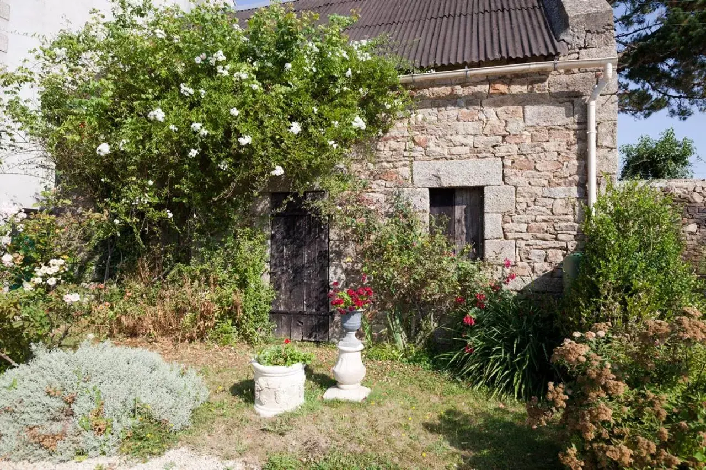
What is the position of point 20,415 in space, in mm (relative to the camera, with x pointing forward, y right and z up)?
(3043, -2322, -1264)

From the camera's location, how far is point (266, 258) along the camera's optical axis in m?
6.00

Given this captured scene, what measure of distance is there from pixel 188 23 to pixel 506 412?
642 cm

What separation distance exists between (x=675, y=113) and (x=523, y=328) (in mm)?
7865

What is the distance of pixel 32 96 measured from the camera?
633cm

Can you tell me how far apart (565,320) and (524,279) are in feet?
3.20

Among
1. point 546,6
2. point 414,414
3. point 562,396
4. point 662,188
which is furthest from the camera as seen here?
point 546,6

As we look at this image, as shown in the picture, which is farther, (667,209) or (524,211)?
(524,211)

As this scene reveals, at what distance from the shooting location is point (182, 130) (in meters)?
5.35

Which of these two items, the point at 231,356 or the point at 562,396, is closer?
the point at 562,396

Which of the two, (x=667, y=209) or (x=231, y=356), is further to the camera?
(x=231, y=356)

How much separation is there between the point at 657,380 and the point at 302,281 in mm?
4216

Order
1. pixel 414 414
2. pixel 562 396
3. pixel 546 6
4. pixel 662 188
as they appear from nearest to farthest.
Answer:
pixel 562 396
pixel 414 414
pixel 662 188
pixel 546 6

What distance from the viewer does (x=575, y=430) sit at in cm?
265

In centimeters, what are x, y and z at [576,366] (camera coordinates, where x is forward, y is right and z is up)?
(315, 162, -95)

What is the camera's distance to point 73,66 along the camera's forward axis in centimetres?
602

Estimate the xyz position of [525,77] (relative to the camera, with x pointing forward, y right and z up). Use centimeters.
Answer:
(531, 210, 192)

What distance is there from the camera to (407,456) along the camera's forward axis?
3.10m

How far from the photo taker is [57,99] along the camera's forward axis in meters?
5.85

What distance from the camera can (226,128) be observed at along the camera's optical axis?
5492 mm

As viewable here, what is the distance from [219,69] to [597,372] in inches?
198

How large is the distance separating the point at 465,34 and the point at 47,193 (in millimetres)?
6035

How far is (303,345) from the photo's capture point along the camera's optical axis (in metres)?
5.75
